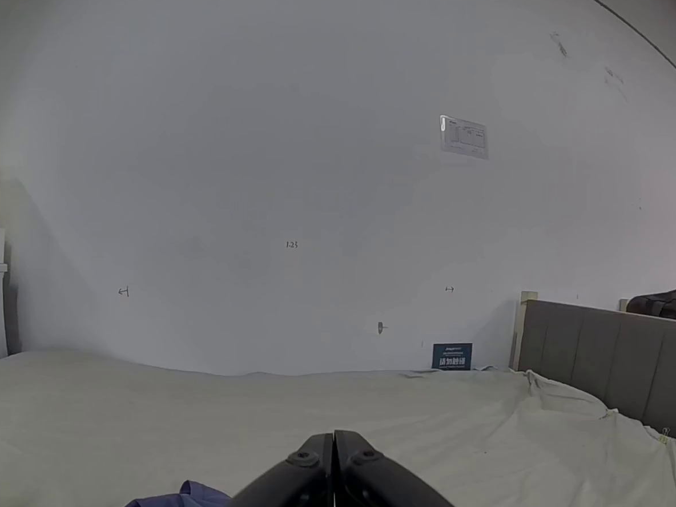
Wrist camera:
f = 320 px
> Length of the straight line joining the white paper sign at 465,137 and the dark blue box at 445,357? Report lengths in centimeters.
Roughly 91.4 centimetres
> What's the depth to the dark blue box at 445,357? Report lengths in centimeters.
Roughly 124.8 centimetres
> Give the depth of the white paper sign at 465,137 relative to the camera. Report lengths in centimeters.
Roughly 119.6 centimetres
